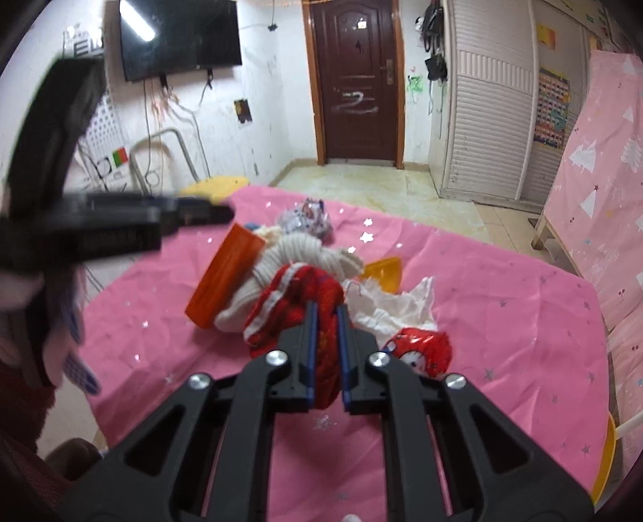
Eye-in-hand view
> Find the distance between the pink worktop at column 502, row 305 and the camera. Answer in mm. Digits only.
187
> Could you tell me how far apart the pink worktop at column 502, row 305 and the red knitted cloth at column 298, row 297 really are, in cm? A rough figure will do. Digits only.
19
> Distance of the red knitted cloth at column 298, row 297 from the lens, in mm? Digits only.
131
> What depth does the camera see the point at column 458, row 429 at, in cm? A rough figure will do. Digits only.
5
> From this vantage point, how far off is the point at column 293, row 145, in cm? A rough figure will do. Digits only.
245
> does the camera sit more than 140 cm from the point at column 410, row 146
Yes.
